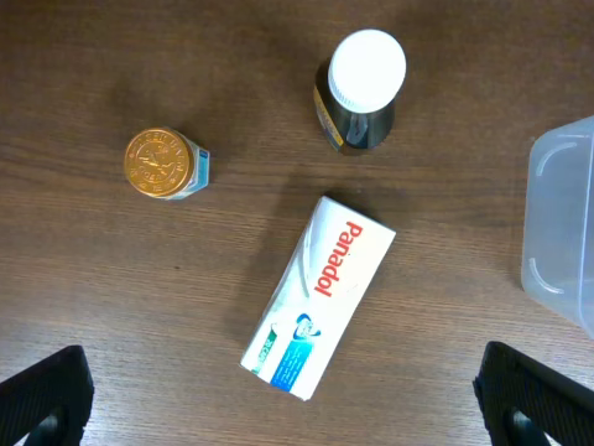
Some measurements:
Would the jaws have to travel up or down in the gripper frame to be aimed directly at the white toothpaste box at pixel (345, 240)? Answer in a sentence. For pointing at the white toothpaste box at pixel (345, 240), the required vertical shift in the tool frame is down.
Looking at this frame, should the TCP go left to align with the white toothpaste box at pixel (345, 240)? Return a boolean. False
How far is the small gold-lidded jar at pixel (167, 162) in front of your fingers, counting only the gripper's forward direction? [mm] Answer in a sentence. Projected onto the approach axis, the distance from the fingertips to the small gold-lidded jar at pixel (167, 162) comes to 148 mm.
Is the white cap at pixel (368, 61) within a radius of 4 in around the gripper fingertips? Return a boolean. False
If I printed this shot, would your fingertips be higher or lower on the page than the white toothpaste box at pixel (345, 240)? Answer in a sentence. The fingertips are lower in the shot.
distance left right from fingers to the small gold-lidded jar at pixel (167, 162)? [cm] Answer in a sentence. The left/right displacement of the small gold-lidded jar at pixel (167, 162) relative to the tool tip is 6.8 cm to the left.
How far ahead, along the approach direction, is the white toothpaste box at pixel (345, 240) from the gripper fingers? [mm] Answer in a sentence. Along the tool axis, the white toothpaste box at pixel (345, 240) sits beyond the tool tip by 146 mm.
